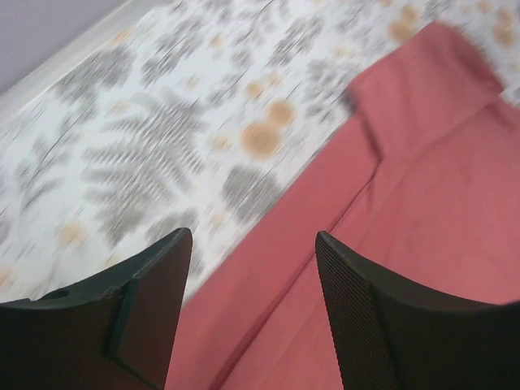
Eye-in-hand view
Distance from the fingertips to the fabric at column 414, row 183: 276mm.
